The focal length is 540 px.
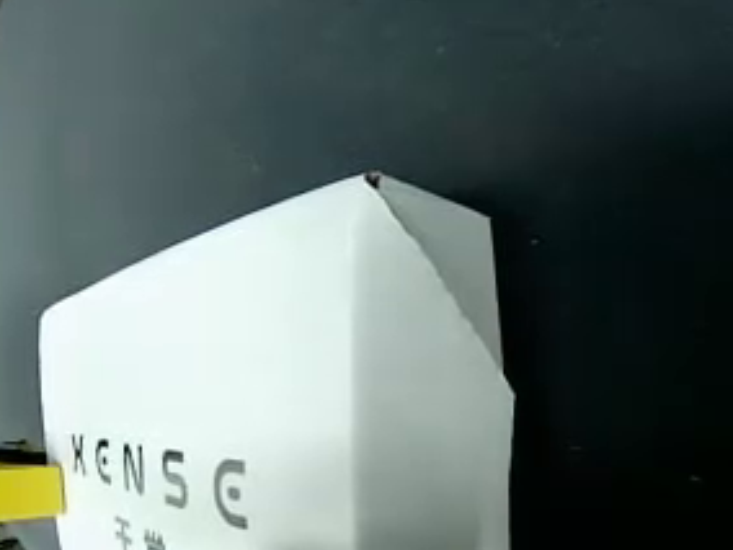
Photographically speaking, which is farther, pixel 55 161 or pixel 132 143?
pixel 55 161

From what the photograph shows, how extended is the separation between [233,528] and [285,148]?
0.114m

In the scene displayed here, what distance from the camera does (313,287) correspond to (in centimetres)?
10.5

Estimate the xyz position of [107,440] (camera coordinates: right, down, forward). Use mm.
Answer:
(-92, 54, 169)

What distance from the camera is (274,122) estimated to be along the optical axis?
6.86 inches

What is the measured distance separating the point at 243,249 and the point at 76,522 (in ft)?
0.555

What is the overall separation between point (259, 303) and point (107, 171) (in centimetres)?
19.1

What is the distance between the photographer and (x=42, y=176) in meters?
0.338

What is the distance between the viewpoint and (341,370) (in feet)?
0.323

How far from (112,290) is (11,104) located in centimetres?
41.6

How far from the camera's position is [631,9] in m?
0.103

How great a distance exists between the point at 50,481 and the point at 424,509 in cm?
19.7

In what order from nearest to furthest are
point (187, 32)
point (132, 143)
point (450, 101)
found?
point (450, 101)
point (187, 32)
point (132, 143)

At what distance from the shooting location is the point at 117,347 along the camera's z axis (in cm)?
16.5

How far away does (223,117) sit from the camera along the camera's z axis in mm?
193

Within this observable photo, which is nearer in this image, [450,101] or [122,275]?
[450,101]

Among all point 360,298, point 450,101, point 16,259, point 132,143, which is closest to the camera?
point 360,298

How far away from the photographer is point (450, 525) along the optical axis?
100 millimetres

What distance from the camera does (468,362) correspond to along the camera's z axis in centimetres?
10.8

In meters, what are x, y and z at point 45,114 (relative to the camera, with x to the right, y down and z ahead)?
(-0.238, -0.133, 0.349)

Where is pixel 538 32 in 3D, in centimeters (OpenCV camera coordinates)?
(4.0, -6.0, 11.8)

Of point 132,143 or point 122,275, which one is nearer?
point 122,275

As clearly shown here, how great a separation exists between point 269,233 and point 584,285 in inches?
2.66
